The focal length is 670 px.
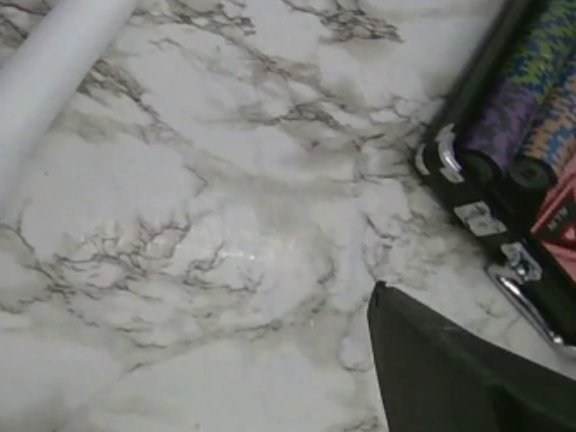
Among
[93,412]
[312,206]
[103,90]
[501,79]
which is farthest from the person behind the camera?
[501,79]

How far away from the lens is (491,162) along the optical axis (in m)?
0.456

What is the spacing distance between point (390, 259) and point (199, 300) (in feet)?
0.470

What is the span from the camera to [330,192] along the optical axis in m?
0.438

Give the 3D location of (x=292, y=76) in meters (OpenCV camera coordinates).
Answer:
(0.002, -0.089, 0.432)

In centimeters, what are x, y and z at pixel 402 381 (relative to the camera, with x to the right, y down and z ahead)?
(2.2, 3.2, 13.3)

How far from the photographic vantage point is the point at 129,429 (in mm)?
348

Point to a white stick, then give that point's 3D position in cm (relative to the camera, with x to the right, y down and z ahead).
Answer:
(40, 81), at (-11.9, -6.5, 31.1)

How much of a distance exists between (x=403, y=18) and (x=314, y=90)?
10.3 centimetres

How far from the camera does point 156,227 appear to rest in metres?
0.369

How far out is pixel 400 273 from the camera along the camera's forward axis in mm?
462

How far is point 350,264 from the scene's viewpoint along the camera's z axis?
440 mm

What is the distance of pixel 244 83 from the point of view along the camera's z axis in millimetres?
412

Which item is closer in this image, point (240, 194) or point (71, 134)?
point (71, 134)

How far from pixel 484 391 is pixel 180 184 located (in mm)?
302

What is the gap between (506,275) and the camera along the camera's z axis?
49.6 cm

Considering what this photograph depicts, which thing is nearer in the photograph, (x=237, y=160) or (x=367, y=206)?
(x=237, y=160)

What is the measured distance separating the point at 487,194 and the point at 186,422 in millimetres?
243
